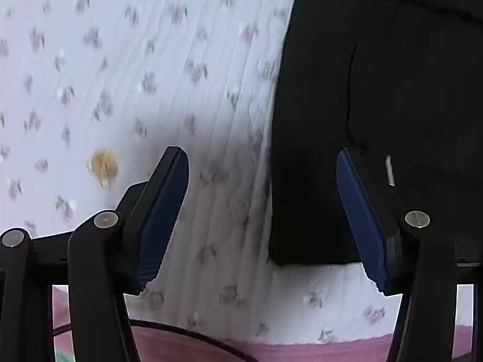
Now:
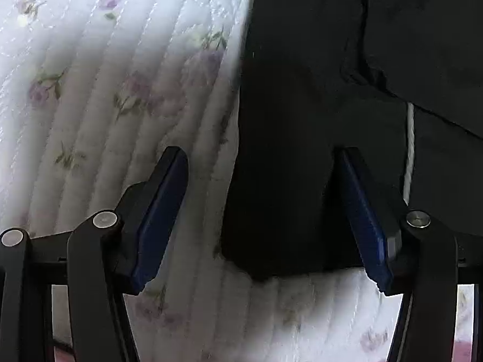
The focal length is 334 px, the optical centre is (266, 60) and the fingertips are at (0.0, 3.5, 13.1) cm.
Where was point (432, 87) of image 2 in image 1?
[405, 145]
